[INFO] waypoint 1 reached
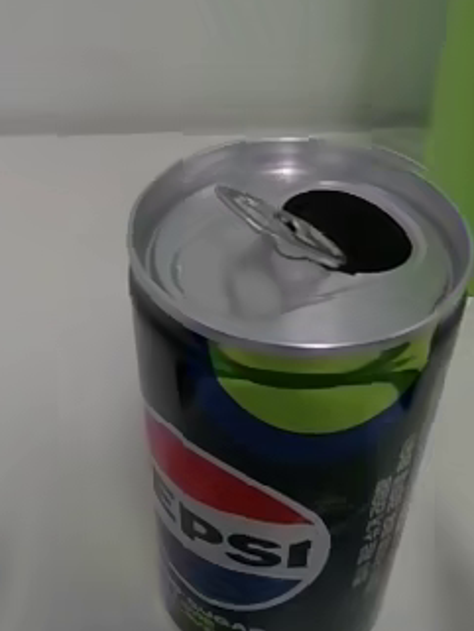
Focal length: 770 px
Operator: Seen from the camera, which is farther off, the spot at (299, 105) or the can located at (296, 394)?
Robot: the spot at (299, 105)
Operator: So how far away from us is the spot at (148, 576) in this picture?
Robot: 18.4 centimeters
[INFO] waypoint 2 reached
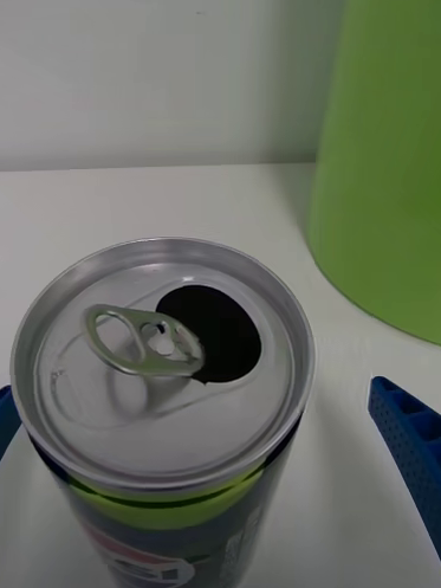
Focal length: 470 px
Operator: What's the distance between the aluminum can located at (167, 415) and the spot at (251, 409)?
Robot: 1.3 centimeters
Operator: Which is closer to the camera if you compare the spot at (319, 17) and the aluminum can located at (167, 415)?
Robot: the aluminum can located at (167, 415)
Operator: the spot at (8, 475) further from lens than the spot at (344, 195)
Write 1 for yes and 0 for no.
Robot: 0
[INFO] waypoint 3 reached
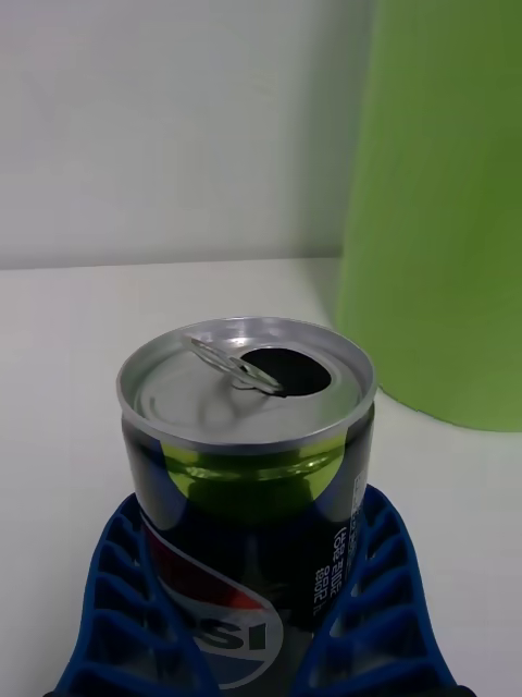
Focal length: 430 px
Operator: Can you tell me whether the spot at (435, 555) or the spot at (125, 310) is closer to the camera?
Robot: the spot at (435, 555)
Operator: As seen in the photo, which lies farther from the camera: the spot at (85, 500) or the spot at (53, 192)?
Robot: the spot at (53, 192)
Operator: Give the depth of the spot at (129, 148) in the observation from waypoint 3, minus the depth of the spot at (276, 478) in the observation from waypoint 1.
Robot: 14.2 centimeters
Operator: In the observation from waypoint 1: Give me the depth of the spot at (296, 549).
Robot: 12.9 centimeters
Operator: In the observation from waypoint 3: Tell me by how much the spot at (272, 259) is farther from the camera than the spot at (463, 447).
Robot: 11.7 centimeters
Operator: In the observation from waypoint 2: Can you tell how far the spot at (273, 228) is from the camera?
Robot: 26.2 centimeters
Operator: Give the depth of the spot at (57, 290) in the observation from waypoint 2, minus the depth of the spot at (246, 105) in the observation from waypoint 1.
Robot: -25.5 centimeters
